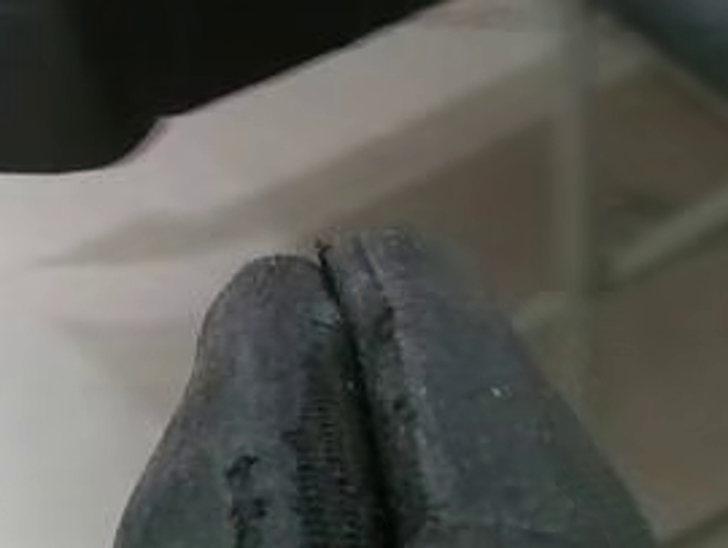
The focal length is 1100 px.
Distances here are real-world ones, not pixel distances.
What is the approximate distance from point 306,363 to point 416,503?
14mm

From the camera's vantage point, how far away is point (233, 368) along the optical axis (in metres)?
0.08

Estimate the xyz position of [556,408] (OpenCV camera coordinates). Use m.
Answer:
(0.013, 0.009, 0.076)

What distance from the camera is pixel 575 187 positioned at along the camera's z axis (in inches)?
29.11

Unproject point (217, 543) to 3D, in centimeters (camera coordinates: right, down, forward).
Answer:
(-0.9, 1.6, 6.6)

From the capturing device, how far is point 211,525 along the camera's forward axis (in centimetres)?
6.7

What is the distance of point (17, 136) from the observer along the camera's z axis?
970mm

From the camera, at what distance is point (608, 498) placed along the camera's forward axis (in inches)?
2.73

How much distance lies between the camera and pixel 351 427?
0.07m

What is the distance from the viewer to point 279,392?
74 mm

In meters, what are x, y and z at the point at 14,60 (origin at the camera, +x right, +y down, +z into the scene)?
(-0.293, -0.178, 0.895)

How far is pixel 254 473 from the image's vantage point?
0.07 m

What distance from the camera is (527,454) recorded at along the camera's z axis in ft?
0.23
